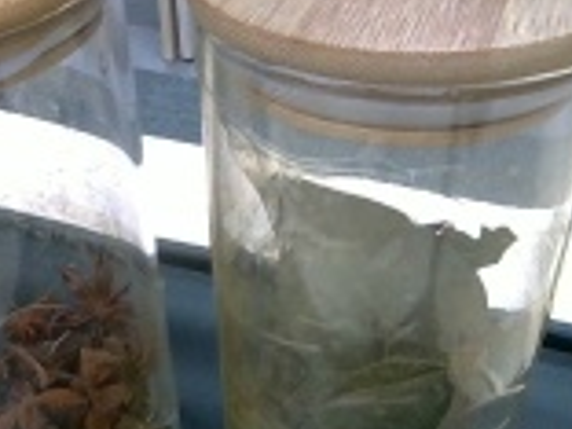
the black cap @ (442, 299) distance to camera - not in this picture
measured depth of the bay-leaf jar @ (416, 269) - 12.7 centimeters
